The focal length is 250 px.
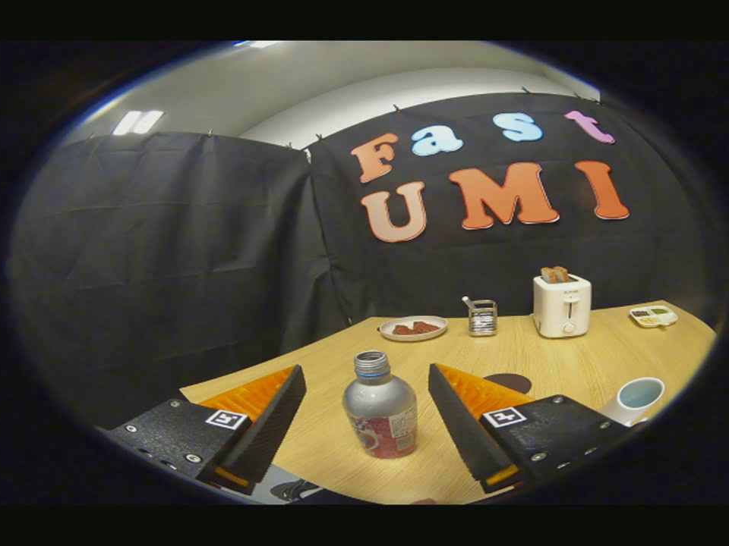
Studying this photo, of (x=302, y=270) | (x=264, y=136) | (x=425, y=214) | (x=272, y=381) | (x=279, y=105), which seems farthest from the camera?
(x=264, y=136)

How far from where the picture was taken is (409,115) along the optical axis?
3.259ft

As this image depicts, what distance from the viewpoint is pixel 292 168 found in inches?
52.08

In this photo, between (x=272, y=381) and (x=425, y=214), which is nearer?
(x=272, y=381)

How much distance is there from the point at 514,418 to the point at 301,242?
1350mm

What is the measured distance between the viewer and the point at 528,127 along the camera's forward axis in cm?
65.9

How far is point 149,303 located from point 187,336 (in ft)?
0.72

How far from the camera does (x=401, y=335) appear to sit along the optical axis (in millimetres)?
770

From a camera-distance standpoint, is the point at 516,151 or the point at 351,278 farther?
the point at 351,278

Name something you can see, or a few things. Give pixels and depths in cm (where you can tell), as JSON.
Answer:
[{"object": "small silver bottle", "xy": [381, 409], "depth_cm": 20.6}, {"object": "white toaster", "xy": [562, 305], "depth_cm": 45.1}, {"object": "wooden table", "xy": [550, 356], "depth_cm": 42.1}, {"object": "plate", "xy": [413, 328], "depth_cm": 84.4}, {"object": "dark round coaster", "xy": [511, 381], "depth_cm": 39.2}, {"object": "white cup", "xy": [637, 398]}]

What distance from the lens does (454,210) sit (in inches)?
38.36

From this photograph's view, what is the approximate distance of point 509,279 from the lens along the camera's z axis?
86.5cm

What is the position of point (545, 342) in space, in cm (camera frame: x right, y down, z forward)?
(47.5, 20.0, 49.9)

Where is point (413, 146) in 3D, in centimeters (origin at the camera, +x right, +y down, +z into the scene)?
(23.5, -69.3, 102.9)

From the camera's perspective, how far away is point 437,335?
0.78m

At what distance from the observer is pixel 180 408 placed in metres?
0.06

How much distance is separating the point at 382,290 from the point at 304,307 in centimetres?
42.0

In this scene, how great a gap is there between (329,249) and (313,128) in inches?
41.11
